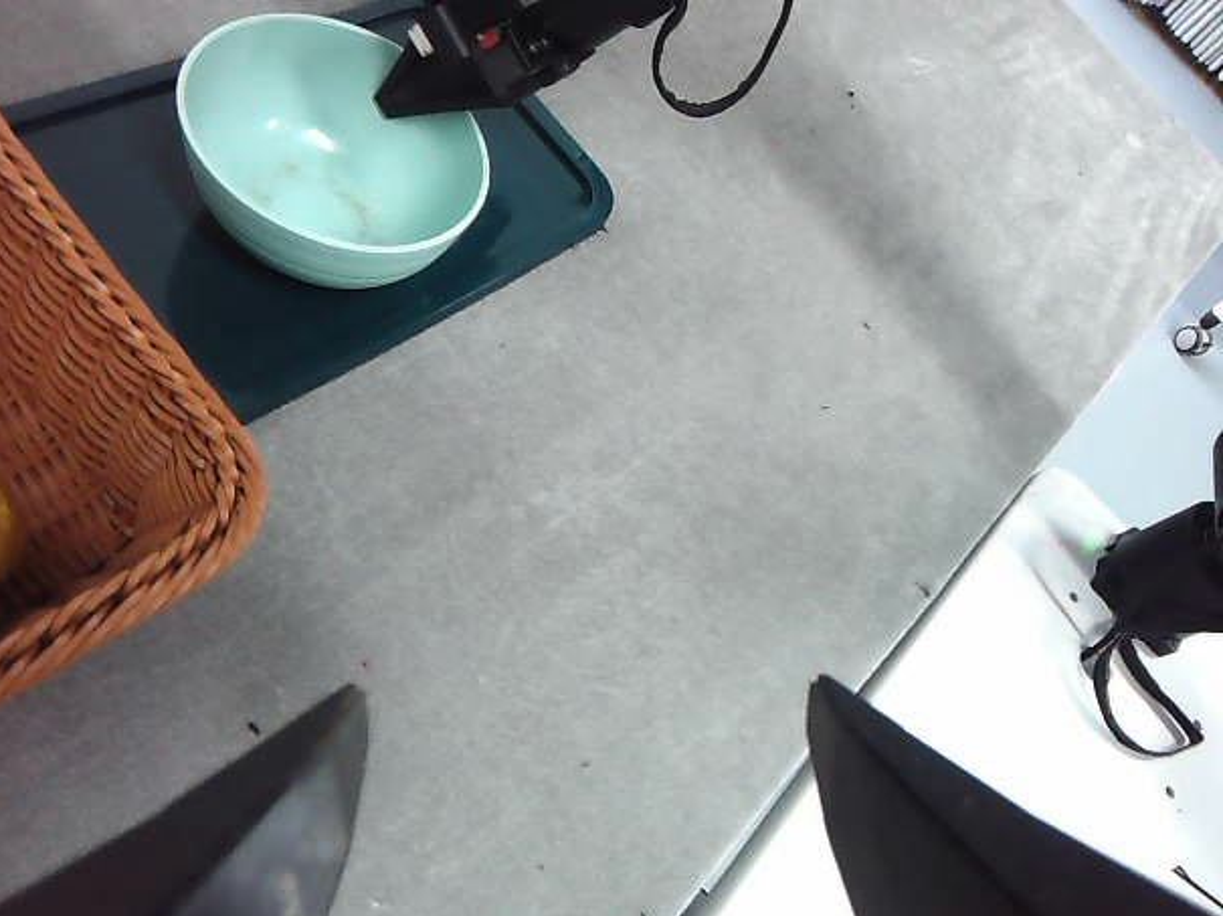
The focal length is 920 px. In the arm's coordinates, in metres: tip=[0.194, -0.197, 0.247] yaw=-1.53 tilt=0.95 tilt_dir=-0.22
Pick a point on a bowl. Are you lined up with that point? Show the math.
Bowl: at (332, 152)
Where the gripper would land, going straight down: (367, 912)
Offset right in the image ≈ -0.057 m
Offset up in the image ≈ 0.316 m
Image right, in the arm's axes = (cos(yaw), sin(yaw)) = (cos(-1.53), sin(-1.53)) = (0.041, -0.999)
Image up, in the arm's axes = (-sin(yaw), cos(yaw)) = (0.999, 0.041)
Move = offset right × image right + offset up × image up = -0.057 × (0.041, -0.999) + 0.316 × (0.999, 0.041) = (0.313, 0.070) m
Target = tip + move = (0.194, -0.197) + (0.313, 0.070) = (0.507, -0.127) m
Length of the move = √(0.313² + 0.070²) = 0.321 m
Lined up (within 0.02 m)? 0.321 ≥ 0.02, so no
